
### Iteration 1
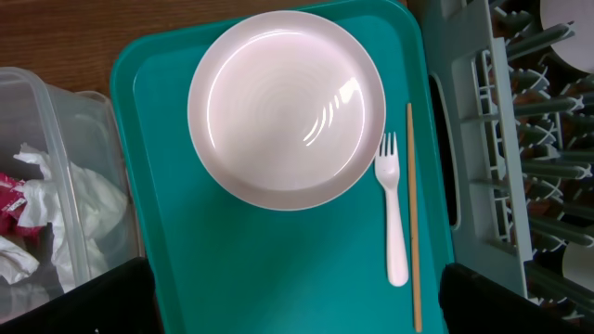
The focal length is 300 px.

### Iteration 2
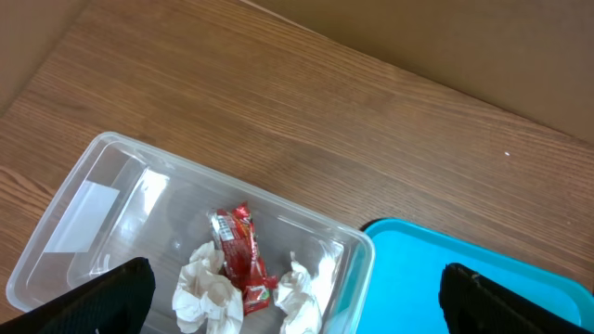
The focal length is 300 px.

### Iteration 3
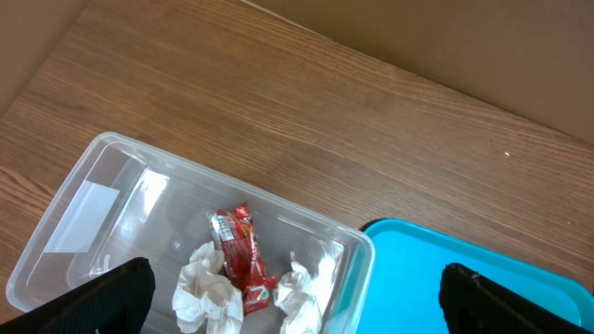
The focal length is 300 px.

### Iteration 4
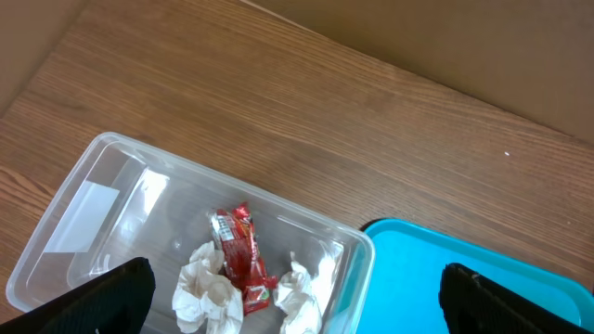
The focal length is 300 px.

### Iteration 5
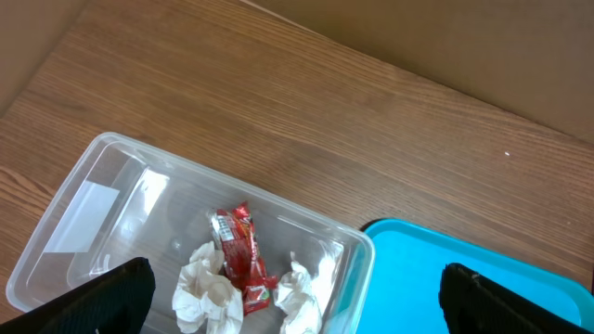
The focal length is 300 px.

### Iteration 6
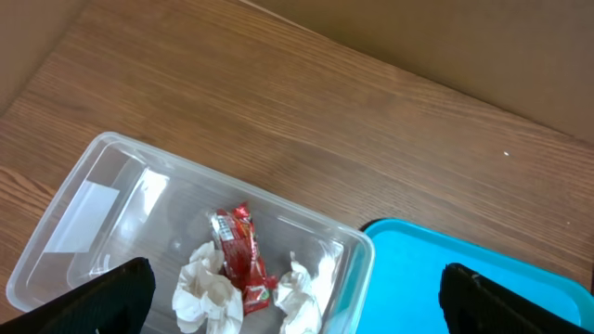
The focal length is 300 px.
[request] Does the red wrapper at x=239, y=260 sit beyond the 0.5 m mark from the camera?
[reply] nope
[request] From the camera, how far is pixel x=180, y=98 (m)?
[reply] 0.446 m
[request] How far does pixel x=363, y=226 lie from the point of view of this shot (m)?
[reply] 0.400 m
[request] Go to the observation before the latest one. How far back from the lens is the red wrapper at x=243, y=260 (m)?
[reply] 0.353 m
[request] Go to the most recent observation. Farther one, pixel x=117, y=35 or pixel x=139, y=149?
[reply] pixel x=117, y=35
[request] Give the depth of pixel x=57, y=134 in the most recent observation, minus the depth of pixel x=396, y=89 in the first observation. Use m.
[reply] 0.122 m
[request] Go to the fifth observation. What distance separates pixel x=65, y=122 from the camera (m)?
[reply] 0.435 m
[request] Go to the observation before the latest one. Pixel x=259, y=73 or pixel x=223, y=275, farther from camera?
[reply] pixel x=259, y=73
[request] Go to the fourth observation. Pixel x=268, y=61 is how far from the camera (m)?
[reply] 0.463 m
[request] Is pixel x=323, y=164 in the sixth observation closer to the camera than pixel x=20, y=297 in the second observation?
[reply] nope
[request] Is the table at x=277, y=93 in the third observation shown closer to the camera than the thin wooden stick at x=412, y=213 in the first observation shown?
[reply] nope
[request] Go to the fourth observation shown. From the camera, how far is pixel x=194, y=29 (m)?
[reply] 0.477 m
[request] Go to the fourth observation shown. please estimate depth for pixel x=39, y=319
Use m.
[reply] 0.058 m
